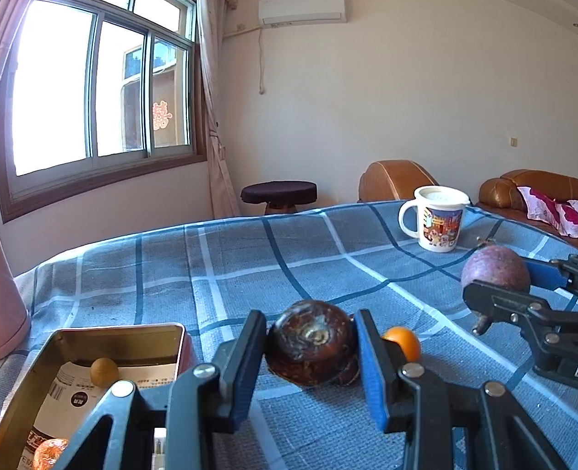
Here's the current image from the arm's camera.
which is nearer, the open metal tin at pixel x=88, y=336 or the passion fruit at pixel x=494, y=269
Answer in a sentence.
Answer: The passion fruit is the nearer one.
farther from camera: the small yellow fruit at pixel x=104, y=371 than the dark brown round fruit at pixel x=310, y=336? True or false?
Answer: true
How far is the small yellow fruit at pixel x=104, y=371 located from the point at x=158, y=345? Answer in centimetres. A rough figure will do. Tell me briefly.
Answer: Approximately 6 cm.
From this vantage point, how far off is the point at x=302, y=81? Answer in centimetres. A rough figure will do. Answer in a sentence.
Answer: It's 224 cm away.
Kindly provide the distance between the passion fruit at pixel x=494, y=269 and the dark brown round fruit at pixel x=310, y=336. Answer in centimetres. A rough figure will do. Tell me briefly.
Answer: Looks like 11 cm.
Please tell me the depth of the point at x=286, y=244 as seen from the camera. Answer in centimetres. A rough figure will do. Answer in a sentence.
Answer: It's about 43 cm away.
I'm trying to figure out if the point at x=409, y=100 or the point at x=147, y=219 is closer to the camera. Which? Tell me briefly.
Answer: The point at x=147, y=219, by the look of it.
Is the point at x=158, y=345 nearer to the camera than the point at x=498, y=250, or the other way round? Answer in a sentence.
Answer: I'd say the point at x=498, y=250.
